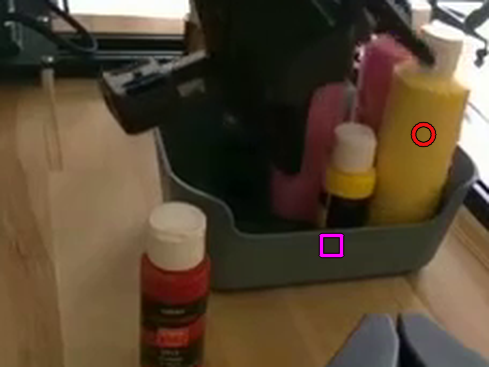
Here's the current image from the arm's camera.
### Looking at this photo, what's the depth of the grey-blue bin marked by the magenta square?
Its depth is about 43.7 cm.

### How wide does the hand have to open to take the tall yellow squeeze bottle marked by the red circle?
5.1 cm or so.

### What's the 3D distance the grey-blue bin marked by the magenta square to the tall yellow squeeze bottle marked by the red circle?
Around 9.0 cm.

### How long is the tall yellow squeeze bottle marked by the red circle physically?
Somewhere around 12.7 cm.

